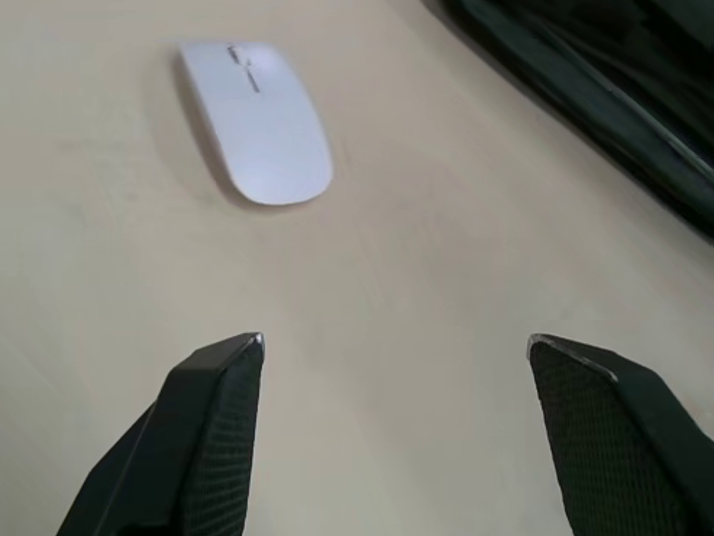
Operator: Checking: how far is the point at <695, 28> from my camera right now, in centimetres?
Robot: 38.2 centimetres
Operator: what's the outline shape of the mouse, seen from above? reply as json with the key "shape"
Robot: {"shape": "rounded rectangle"}
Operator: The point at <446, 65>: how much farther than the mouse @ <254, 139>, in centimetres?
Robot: 12.2 centimetres
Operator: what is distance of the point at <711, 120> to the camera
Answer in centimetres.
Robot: 38.2 centimetres
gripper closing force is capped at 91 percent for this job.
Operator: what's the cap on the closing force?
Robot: the closing force is capped at 91 percent.
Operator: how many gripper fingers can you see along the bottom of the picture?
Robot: there are two gripper fingers.
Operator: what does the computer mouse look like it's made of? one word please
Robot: plastic
